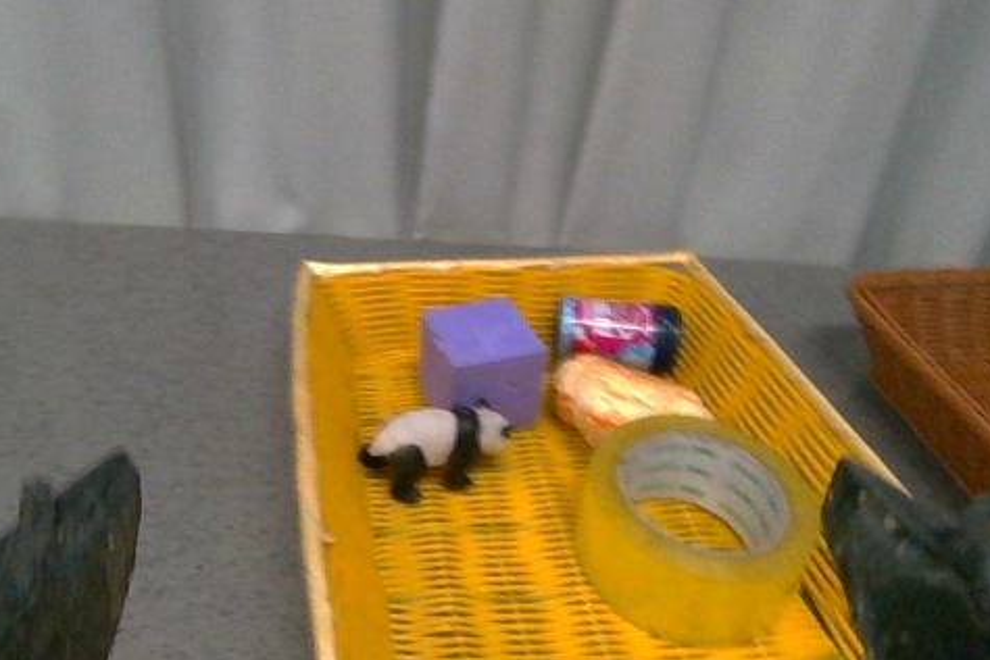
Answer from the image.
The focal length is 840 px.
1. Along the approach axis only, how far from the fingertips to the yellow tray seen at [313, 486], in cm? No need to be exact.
Approximately 21 cm.
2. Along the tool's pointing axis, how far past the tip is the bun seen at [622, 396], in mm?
Approximately 305 mm.
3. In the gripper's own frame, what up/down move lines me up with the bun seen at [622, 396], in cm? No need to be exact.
21 cm down.
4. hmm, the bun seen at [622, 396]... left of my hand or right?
Right.
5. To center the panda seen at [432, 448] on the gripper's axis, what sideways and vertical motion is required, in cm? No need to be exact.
1 cm to the right / 22 cm down.
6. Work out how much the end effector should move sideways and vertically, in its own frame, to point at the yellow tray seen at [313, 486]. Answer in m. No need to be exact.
0.05 m to the left / 0.19 m down.
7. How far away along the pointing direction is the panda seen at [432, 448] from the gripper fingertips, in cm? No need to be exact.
Approximately 27 cm.
